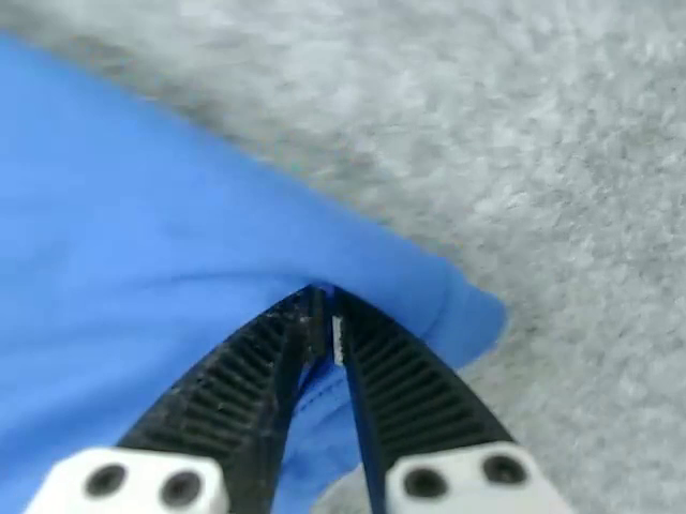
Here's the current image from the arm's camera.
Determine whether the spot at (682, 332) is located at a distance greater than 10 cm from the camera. yep
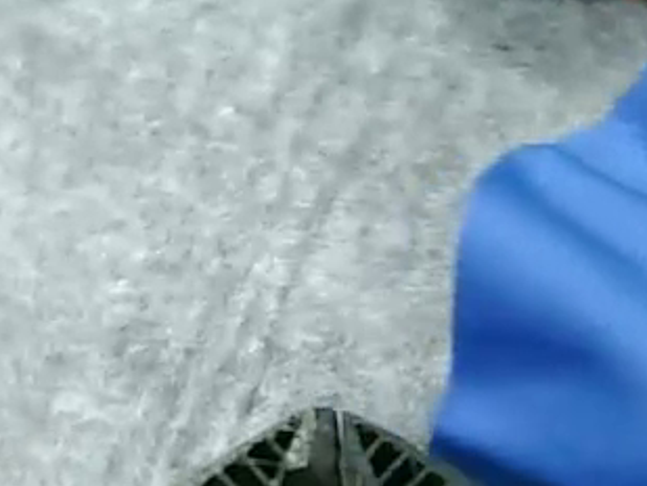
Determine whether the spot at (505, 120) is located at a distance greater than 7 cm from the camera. yep
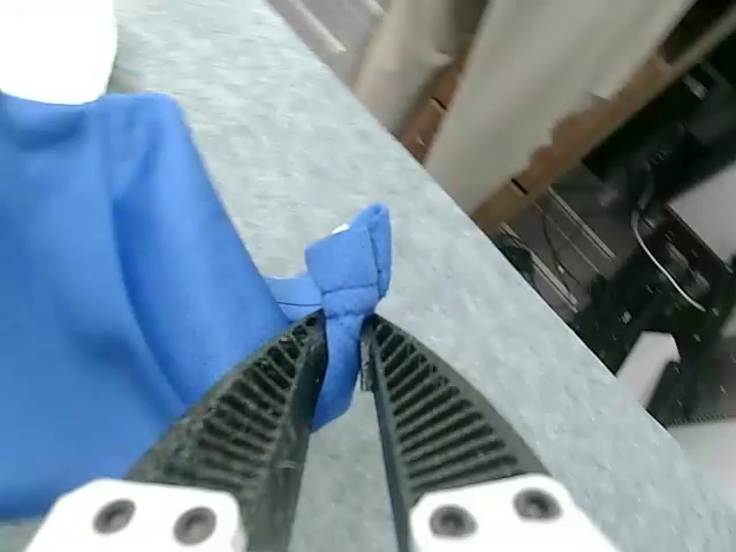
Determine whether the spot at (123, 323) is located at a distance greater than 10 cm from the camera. yep
